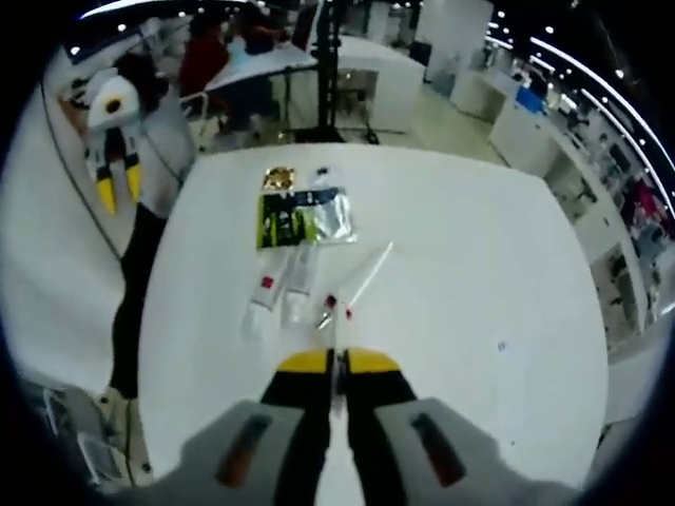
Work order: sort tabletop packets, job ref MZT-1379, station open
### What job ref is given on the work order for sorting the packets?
The job ref is MZT-1379.

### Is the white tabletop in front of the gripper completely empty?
No, there are several small items lying on it.

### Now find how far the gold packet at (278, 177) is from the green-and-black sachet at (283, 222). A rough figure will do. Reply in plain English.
They're about 12 centimetres apart.

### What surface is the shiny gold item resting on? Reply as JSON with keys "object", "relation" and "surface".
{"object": "shiny gold item", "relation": "on", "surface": "white table"}

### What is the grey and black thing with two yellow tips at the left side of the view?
It's another robot gripper, with its yellow-tipped jaws pointing down.

